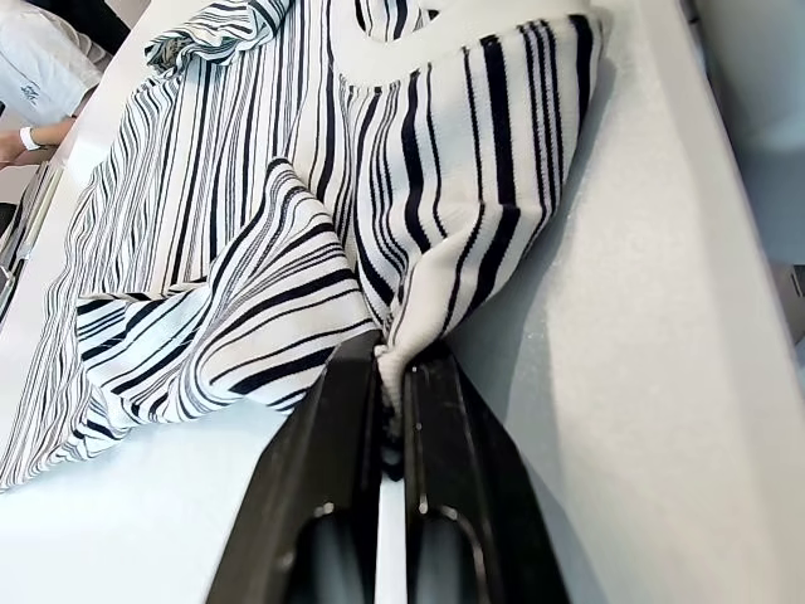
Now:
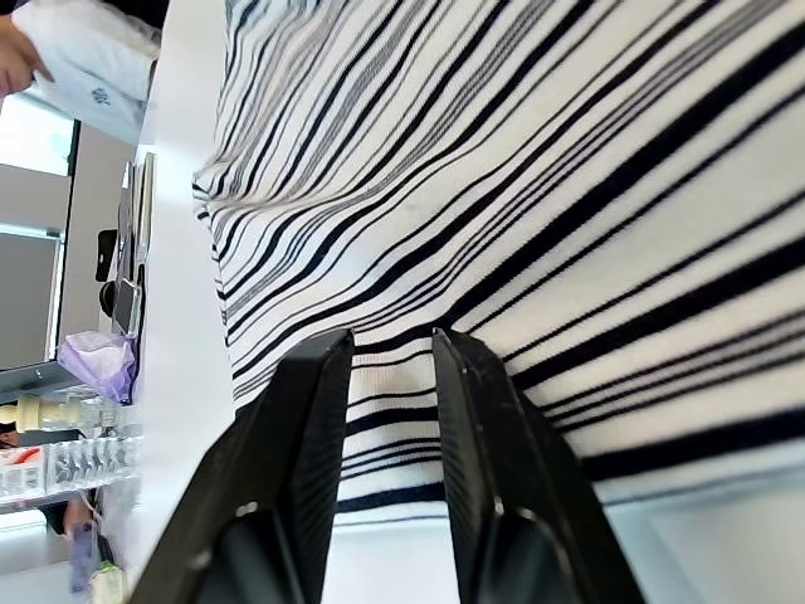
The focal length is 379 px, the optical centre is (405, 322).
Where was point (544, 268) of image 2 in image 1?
moved
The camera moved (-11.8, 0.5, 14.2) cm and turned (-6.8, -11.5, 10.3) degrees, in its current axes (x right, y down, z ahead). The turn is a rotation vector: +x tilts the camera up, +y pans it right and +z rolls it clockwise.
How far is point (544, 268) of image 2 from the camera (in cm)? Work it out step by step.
Match in image 1: it moved, so can't triangulate
Depth ≈ 8.4 cm
